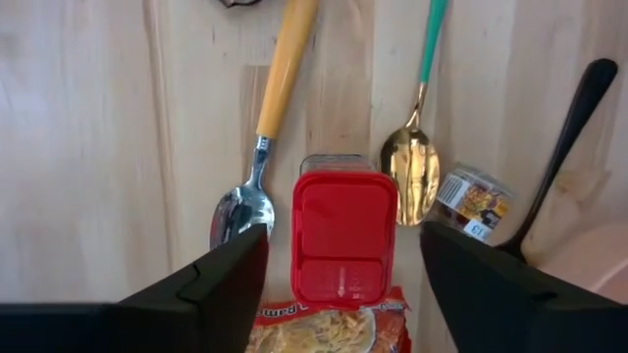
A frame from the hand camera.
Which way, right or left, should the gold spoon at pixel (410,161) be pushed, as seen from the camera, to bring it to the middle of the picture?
left
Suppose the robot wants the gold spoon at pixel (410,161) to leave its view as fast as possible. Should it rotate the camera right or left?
left
